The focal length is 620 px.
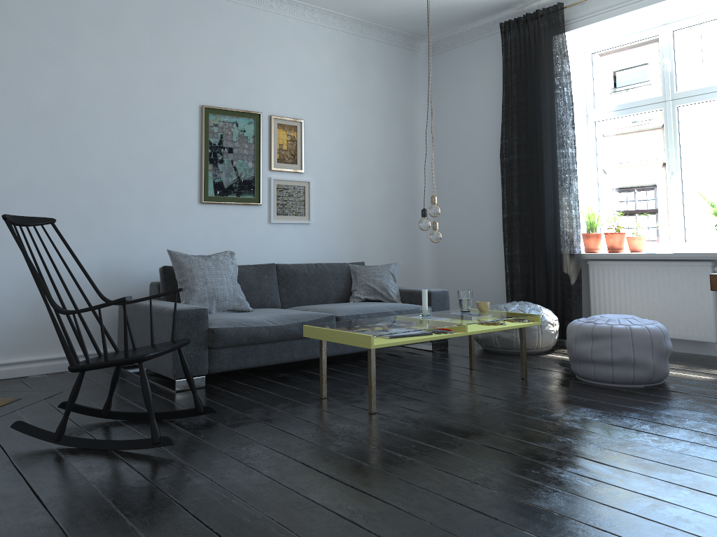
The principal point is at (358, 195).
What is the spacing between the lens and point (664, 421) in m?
2.89

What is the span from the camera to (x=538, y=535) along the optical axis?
1.76 meters

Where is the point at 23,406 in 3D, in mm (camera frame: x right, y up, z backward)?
(-1805, -1141, -3322)

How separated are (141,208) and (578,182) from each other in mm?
3858

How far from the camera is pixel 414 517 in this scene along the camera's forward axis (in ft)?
6.22

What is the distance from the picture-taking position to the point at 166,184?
191 inches

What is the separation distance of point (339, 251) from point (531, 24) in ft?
9.08

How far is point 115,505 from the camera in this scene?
6.61 ft

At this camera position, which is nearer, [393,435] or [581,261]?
[393,435]

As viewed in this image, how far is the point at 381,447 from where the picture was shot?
2570 millimetres

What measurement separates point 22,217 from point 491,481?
7.88ft

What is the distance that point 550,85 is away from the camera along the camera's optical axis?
5.52 metres

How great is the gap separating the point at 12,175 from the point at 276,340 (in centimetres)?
212

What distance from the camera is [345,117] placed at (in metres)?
6.05

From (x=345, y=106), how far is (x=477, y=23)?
1.60 m

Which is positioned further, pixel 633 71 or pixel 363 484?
pixel 633 71

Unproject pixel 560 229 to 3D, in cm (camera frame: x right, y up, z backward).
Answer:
(177, -30, -540)

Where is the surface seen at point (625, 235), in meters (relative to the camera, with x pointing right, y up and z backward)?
(2.41, -0.37, -5.56)

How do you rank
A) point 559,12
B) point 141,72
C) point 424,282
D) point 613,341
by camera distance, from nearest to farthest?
point 613,341 < point 141,72 < point 559,12 < point 424,282

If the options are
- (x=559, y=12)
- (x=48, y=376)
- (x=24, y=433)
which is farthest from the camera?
(x=559, y=12)

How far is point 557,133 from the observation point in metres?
5.46

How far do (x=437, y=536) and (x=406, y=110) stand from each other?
5.17 metres

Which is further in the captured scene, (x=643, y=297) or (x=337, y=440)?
(x=643, y=297)
